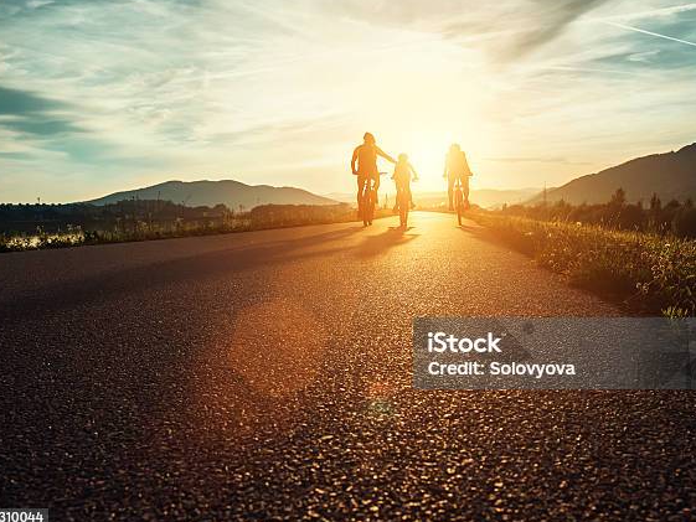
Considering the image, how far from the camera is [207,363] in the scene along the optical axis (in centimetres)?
426

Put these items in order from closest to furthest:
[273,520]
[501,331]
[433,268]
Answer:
[273,520] < [501,331] < [433,268]

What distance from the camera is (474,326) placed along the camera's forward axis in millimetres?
5210

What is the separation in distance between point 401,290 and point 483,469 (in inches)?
184

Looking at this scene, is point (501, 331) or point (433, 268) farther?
point (433, 268)

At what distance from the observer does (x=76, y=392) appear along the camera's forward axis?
3695 millimetres

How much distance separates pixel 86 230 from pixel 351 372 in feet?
54.6

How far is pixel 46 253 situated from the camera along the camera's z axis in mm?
13487

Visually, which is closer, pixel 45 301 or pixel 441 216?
pixel 45 301

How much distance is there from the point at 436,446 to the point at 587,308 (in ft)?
12.3

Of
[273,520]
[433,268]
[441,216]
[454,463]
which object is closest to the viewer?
[273,520]

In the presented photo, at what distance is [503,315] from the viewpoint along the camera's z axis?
18.6 ft

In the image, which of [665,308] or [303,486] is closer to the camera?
[303,486]

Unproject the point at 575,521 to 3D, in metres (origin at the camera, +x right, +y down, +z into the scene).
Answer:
(0.74, 0.85, 2.13)

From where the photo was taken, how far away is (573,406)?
10.9ft

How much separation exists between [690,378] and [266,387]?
245 cm

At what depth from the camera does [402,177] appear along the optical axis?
20.3 meters

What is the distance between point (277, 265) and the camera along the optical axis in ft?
32.7

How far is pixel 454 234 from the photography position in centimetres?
1582

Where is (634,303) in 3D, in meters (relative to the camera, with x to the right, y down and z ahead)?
(2.74, 0.40, 6.28)

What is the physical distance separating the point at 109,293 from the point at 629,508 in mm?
6470

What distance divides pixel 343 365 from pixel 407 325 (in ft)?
4.37

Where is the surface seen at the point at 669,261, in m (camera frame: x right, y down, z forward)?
(3.57, 0.00, 7.30)
